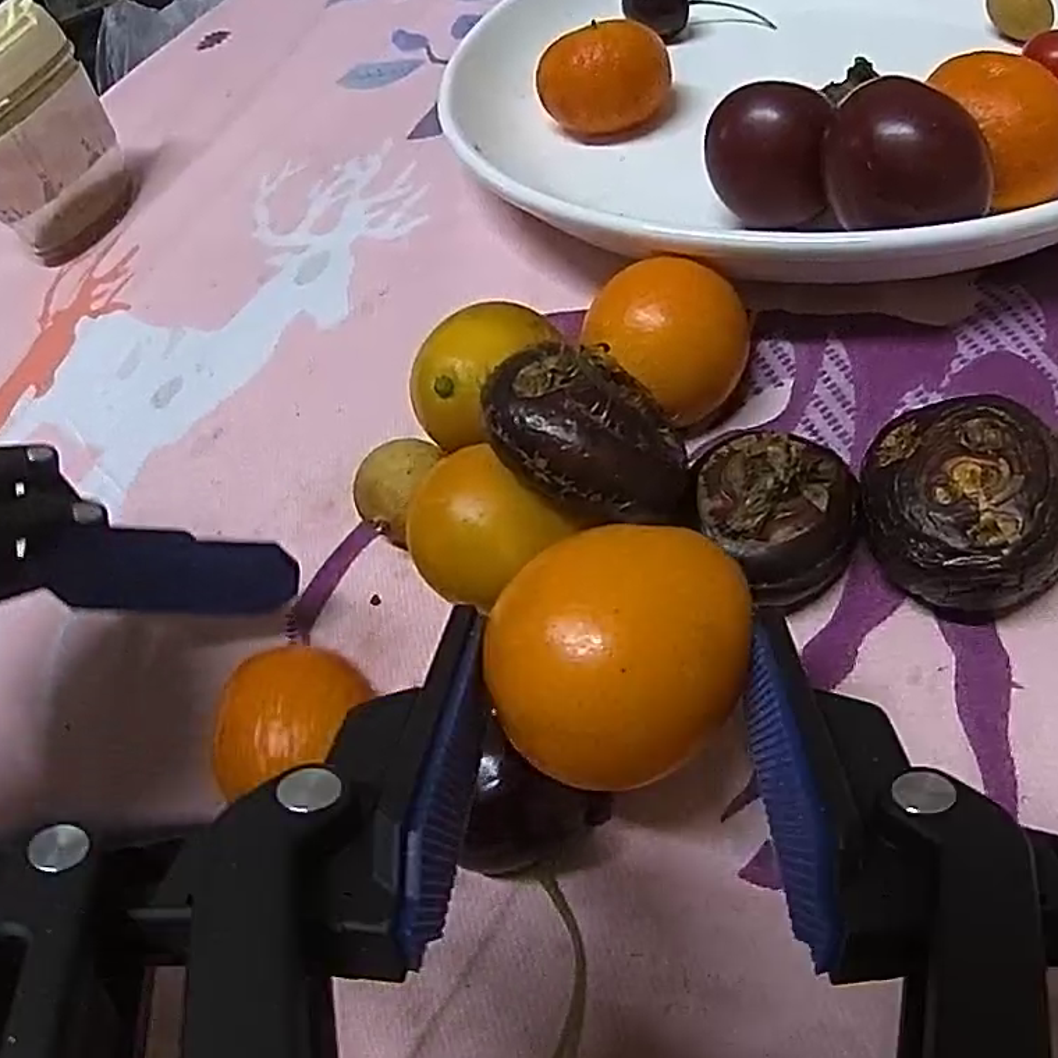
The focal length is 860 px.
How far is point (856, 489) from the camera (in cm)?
16.3
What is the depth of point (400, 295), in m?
0.259
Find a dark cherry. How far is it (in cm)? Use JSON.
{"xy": [904, 153], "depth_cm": 17.8}
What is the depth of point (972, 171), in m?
0.175
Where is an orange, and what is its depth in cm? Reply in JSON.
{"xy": [617, 643], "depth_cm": 10.2}
